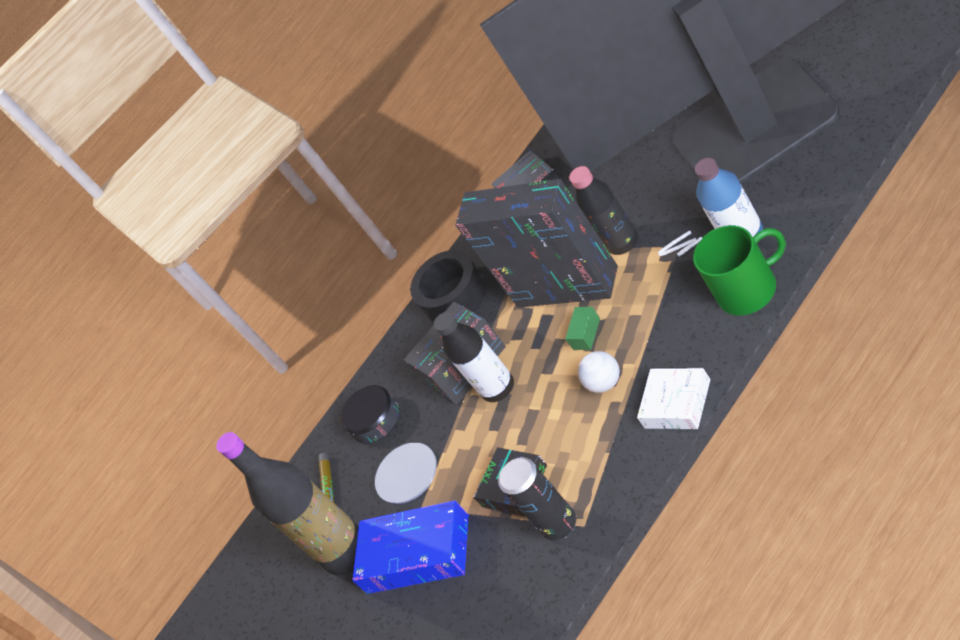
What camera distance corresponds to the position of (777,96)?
2371 millimetres

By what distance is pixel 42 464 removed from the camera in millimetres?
4018

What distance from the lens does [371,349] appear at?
3709mm

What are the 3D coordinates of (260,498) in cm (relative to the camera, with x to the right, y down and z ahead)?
(-28.8, 23.5, 210.0)

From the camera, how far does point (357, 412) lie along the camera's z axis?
2.357m

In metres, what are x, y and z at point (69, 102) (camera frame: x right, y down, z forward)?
(-0.930, -0.493, 3.620)

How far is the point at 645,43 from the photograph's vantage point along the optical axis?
2200 millimetres

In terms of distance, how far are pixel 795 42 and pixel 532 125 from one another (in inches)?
59.61

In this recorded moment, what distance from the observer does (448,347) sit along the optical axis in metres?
2.207

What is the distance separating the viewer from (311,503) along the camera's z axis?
2.135m

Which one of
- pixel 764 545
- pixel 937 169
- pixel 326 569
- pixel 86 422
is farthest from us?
pixel 86 422

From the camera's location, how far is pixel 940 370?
297.2cm

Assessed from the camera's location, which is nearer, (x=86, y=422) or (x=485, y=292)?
(x=485, y=292)

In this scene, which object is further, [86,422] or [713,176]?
[86,422]

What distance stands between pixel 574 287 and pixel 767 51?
43.5cm

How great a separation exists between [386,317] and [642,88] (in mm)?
1599

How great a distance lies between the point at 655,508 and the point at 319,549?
0.465 m
